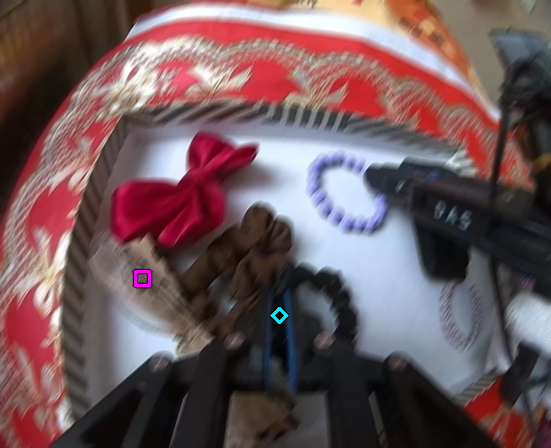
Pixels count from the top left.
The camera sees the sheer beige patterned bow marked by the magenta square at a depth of 10cm.
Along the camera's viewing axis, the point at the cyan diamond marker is 12cm out.
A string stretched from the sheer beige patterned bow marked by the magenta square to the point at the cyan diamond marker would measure 7cm.
